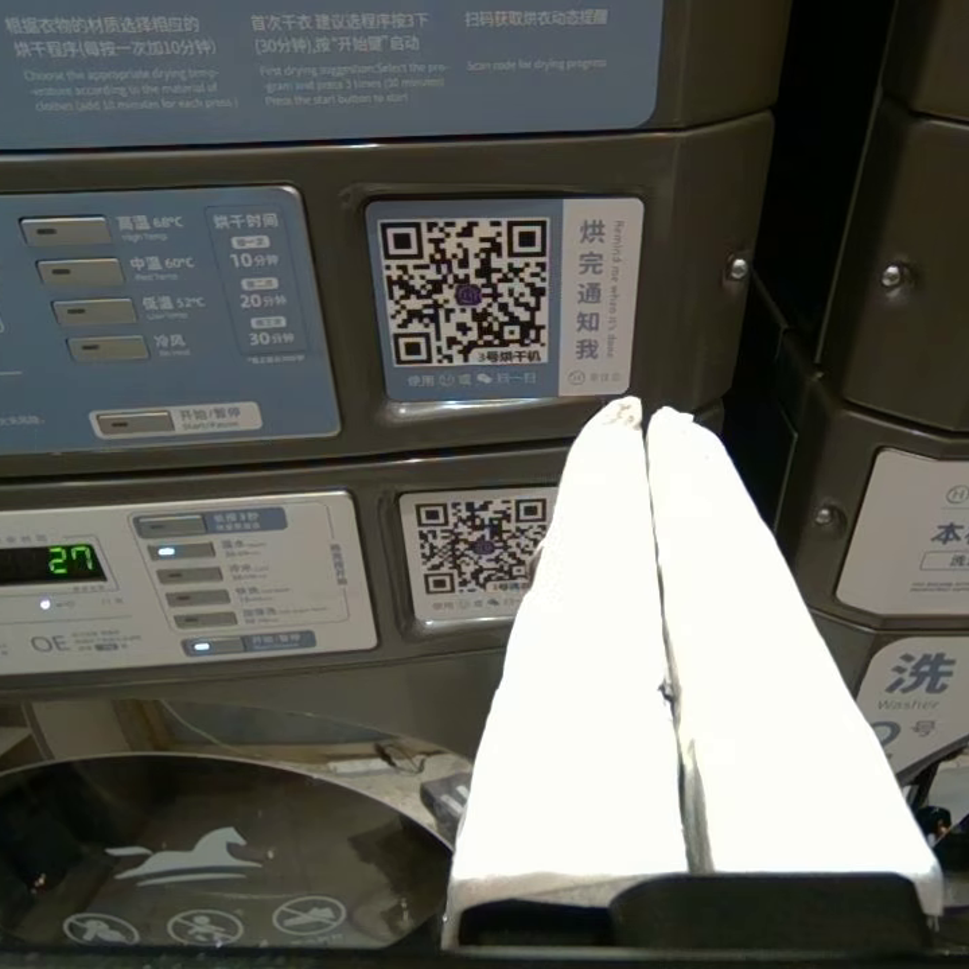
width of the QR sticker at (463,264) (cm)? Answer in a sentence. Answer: To grasp the QR sticker at (463,264), the gripper must open about 6.2 cm.
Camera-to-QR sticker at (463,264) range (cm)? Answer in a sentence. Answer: The depth of the QR sticker at (463,264) is 32.7 cm.
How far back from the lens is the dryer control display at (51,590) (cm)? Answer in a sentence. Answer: Seen from the camera, the dryer control display at (51,590) lies at a depth of 40.5 cm.
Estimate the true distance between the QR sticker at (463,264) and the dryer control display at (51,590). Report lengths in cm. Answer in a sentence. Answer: In the real scene, the QR sticker at (463,264) and the dryer control display at (51,590) are separated by 24.9 cm, point to point.
